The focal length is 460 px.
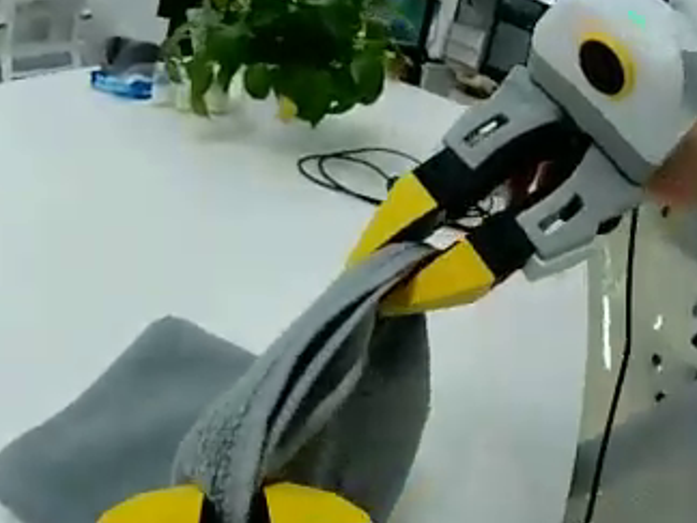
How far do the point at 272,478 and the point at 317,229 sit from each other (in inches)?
16.87

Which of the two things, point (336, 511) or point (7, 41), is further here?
point (7, 41)

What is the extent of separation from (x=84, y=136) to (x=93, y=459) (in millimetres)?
557

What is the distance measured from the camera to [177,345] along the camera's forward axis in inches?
10.90

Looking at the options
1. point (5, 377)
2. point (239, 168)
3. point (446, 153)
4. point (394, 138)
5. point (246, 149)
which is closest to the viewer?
point (446, 153)

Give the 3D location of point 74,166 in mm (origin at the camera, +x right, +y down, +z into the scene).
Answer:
(-345, -127, 501)

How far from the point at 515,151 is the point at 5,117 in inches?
31.28

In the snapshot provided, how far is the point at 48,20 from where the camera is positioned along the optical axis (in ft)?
6.390

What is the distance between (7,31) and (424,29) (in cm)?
219.8

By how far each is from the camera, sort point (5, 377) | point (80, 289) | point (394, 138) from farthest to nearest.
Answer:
1. point (394, 138)
2. point (80, 289)
3. point (5, 377)

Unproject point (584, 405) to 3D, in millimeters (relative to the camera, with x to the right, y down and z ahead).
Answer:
(242, 136, 398)

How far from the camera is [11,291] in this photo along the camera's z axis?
30.0 cm

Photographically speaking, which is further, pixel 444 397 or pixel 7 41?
pixel 7 41

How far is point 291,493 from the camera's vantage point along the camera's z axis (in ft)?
0.313

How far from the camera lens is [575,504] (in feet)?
0.964

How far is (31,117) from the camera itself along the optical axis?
61.3 cm

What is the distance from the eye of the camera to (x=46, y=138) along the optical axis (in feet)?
1.813

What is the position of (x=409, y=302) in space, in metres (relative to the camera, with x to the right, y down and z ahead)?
(0.025, 0.016, 0.184)

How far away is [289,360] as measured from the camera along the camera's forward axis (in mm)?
134

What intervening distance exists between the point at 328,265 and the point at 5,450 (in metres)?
0.343

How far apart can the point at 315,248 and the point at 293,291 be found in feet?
0.279

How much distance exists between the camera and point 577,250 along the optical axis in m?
0.182
